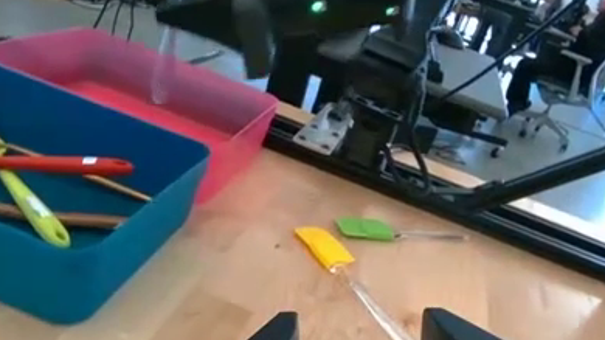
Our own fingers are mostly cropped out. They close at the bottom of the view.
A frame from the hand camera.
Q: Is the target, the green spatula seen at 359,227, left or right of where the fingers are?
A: My answer: right.
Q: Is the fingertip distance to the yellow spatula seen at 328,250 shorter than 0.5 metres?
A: Yep.
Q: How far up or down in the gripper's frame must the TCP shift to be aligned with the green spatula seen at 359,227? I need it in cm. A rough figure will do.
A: Go 11 centimetres down.
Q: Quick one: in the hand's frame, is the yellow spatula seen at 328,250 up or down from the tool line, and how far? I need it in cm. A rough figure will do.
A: Move 11 centimetres down.
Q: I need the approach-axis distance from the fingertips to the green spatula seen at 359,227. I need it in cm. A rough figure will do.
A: 39 centimetres forward.
